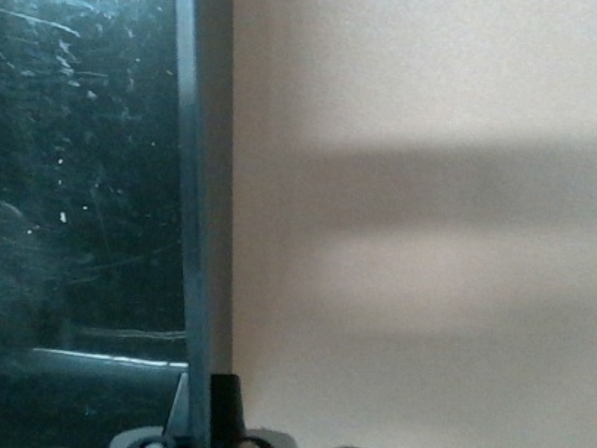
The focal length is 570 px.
Input: distance camera the spot at <324, 381>
Give it in inches. Digits only.
Output: 8.6
Input: How far is the spot at <332, 243> from where the picture was taken? Give it in inches. Digits only.
Output: 8.1
Input: Tell me how far into the scene the spot at <85, 6> sits, measured from the camera. Give it in inches. Digits only.
Output: 6.9
Input: I'd like the distance from the camera to the spot at <239, 255>. Give it in inches. Digits only.
Output: 8.2
